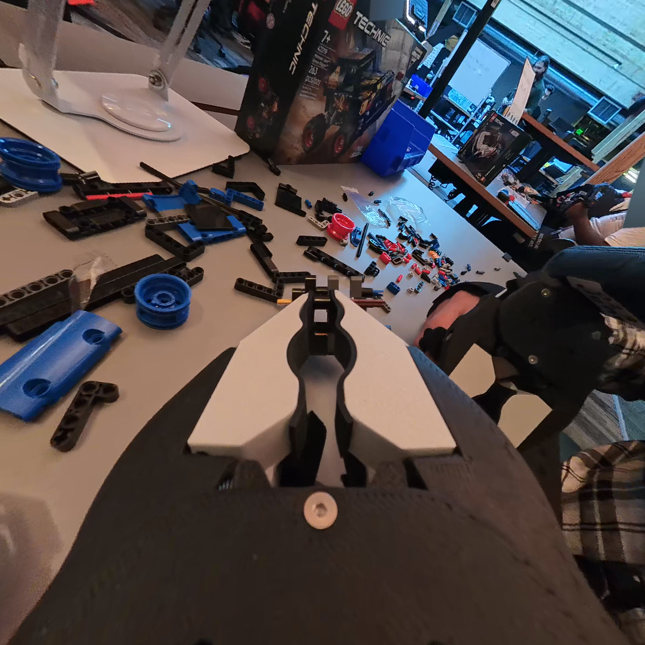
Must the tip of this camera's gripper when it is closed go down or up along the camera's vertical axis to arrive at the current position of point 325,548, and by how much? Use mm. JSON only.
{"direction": "down", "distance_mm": 53}

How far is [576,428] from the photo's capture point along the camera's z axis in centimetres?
177.1

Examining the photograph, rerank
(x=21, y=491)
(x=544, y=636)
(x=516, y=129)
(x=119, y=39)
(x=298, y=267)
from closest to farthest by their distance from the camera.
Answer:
1. (x=544, y=636)
2. (x=21, y=491)
3. (x=298, y=267)
4. (x=119, y=39)
5. (x=516, y=129)

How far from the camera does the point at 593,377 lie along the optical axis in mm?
167

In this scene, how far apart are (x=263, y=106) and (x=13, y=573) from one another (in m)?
0.434

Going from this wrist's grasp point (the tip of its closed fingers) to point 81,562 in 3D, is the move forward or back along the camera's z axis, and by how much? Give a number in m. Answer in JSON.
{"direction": "back", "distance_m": 0.105}

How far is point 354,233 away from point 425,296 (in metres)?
0.125

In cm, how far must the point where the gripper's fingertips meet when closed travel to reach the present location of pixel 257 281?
10.3

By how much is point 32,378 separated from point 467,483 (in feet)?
0.576

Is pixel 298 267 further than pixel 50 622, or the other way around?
pixel 298 267

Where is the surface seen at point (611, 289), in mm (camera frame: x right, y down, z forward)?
(137, -16, 129)

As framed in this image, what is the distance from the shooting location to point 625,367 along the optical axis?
0.897 feet

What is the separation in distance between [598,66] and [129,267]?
7278 mm

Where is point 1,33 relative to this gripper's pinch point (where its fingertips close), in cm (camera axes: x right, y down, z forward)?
(-33.0, -28.2, 12.7)

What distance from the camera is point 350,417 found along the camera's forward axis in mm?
70

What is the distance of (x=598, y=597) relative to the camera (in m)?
0.184

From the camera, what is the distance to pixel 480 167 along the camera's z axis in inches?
59.63

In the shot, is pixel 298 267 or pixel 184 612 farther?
pixel 298 267

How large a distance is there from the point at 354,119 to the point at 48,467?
52.4cm

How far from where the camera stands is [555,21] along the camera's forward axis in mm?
4275

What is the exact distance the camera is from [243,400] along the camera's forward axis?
0.075 m

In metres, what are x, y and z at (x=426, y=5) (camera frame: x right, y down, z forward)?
(0.888, -2.714, 2.320)

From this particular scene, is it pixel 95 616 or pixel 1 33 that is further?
pixel 1 33

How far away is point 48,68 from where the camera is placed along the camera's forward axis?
214 millimetres

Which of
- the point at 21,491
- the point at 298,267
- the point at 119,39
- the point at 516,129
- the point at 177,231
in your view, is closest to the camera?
the point at 21,491

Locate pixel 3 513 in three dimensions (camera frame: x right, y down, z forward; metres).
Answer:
(-0.123, 0.073, 0.104)

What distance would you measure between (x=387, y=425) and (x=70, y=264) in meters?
0.214
